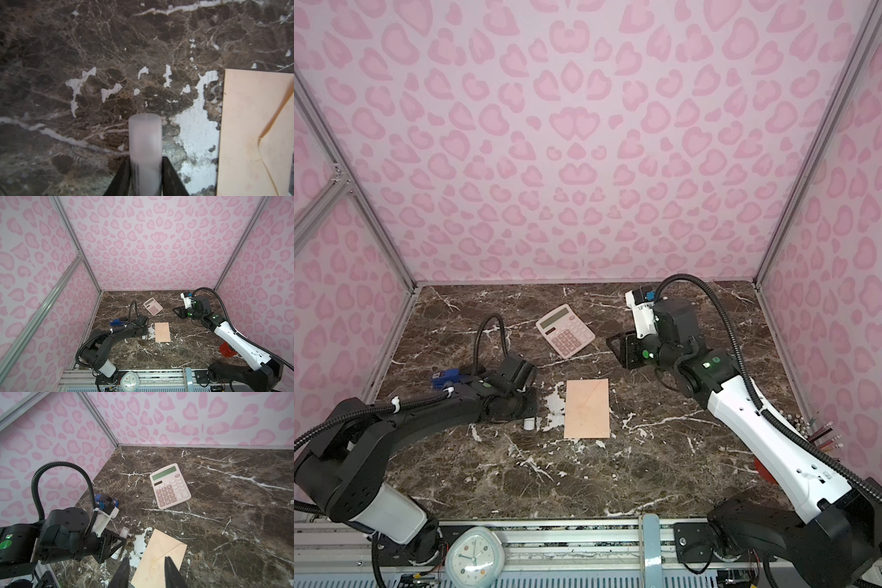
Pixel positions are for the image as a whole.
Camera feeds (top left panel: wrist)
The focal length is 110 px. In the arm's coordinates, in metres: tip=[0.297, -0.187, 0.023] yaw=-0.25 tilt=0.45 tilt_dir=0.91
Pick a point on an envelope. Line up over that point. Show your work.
Envelope: at (245, 120)
Going straight down, the gripper lands at: (144, 163)
Offset right in the picture ~ 0.120 m
Offset up in the picture ~ 0.026 m
Picture right, in the arm's axes = (cos(yaw), sin(yaw)) = (cos(-0.25), sin(-0.25)) = (0.969, -0.247)
Picture up, in the arm's axes = (-sin(yaw), cos(yaw)) = (0.247, 0.969)
Move = offset right * picture right + offset up * picture up = 0.120 * (0.969, -0.247) + 0.026 * (0.247, 0.969) = (0.123, -0.004) m
Goal = tip + move = (0.297, -0.187) + (0.123, -0.004) = (0.420, -0.191) m
Length of the move = sqrt(0.123**2 + (-0.004)**2) = 0.123 m
Lined up to begin with (within 0.02 m)? 0.123 >= 0.02, so no
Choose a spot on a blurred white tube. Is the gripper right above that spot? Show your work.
Blurred white tube: at (145, 134)
Going straight down, the gripper lands at: (144, 163)
Offset right in the picture ~ -0.002 m
Offset up in the picture ~ 0.027 m
Picture right, in the arm's axes = (cos(yaw), sin(yaw)) = (cos(-0.25), sin(-0.25)) = (0.969, -0.247)
Picture up, in the arm's axes = (-sin(yaw), cos(yaw)) = (0.247, 0.969)
Move = offset right * picture right + offset up * picture up = -0.002 * (0.969, -0.247) + 0.027 * (0.247, 0.969) = (0.005, 0.027) m
Goal = tip + move = (0.297, -0.187) + (0.005, 0.027) = (0.302, -0.160) m
Length of the move = sqrt(0.005**2 + 0.027**2) = 0.027 m
Lined up (within 0.02 m)? 0.027 >= 0.02, so no
